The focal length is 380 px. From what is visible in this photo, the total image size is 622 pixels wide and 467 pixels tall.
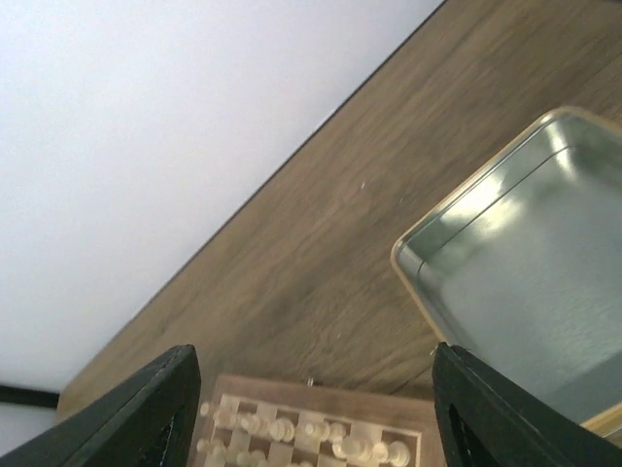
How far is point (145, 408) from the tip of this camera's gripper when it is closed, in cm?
4.2

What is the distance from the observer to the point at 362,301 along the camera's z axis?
407mm

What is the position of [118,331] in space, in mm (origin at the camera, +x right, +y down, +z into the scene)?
(-406, 207, 799)

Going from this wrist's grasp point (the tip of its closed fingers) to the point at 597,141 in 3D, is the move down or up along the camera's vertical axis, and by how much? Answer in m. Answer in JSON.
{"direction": "up", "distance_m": 0.105}

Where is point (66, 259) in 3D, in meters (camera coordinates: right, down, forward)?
(-0.425, 0.045, 0.658)

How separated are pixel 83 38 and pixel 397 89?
41.2 centimetres

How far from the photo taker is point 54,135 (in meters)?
0.530

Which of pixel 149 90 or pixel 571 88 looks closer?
pixel 571 88

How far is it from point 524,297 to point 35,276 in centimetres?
74.7

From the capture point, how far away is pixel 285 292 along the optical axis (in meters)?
0.492

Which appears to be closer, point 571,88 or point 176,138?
point 571,88

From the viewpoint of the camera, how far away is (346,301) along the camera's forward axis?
420mm

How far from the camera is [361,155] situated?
51.3cm

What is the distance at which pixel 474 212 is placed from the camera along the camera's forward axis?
0.348 m

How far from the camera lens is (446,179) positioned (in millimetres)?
402

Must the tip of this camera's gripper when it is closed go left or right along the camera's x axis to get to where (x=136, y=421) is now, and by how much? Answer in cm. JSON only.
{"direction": "left", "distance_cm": 3.1}

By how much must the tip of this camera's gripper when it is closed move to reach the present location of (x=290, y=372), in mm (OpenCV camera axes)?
(-23, 122, 332)

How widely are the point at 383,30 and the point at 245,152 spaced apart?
286 millimetres

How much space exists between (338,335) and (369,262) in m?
0.086

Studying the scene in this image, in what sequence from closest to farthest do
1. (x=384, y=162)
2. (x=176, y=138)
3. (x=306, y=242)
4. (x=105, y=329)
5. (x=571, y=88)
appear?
(x=571, y=88) → (x=384, y=162) → (x=306, y=242) → (x=176, y=138) → (x=105, y=329)

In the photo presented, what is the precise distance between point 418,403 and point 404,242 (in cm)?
13.3

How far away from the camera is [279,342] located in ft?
1.506

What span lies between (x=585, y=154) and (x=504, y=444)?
333mm

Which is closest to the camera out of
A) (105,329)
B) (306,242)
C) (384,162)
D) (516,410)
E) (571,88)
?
(516,410)

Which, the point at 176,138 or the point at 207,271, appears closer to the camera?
the point at 176,138

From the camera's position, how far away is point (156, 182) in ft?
2.028

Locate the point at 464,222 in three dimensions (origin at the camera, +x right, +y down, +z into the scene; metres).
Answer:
(0.144, -0.010, 0.352)
